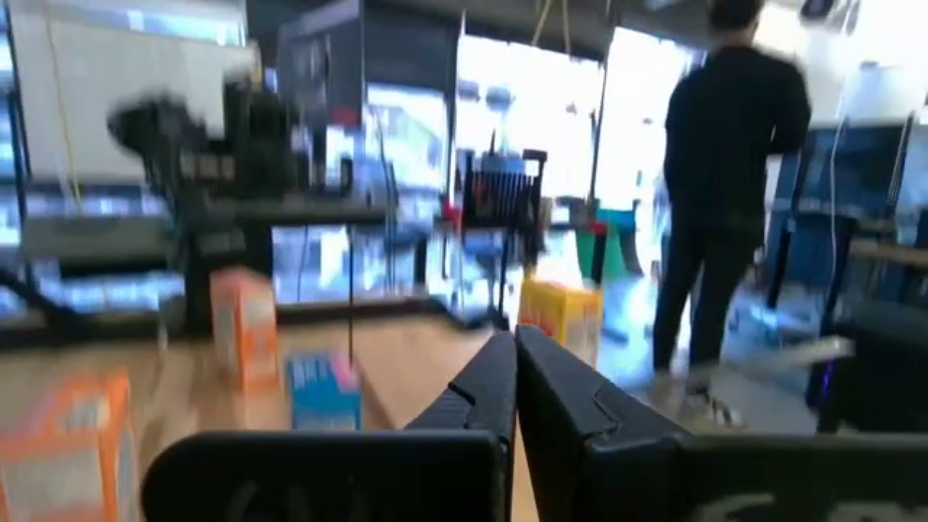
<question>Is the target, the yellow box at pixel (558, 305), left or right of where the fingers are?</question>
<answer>right</answer>
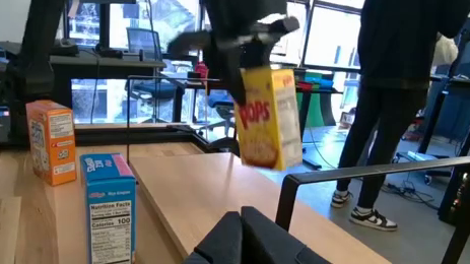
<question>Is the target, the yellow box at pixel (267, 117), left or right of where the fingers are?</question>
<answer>right</answer>
